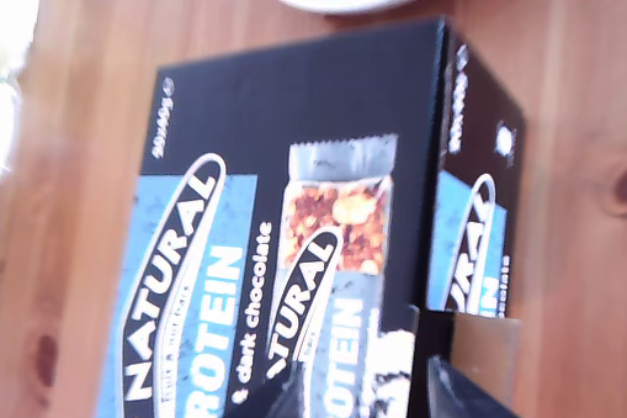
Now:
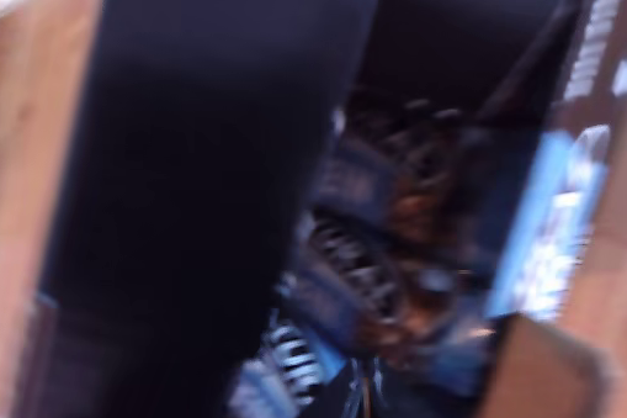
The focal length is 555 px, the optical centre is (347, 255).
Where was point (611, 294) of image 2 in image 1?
hidden
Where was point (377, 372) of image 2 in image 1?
on the gripper
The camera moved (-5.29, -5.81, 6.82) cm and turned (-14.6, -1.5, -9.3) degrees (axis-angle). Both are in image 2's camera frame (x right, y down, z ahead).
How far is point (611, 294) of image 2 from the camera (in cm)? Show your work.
Same point in image 1: hidden, so can't triangulate
Depth by eye: about 19.5 cm
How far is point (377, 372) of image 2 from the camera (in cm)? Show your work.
Same point in image 1: it moves with the camera, so can't triangulate
Depth by eye: about 12.2 cm
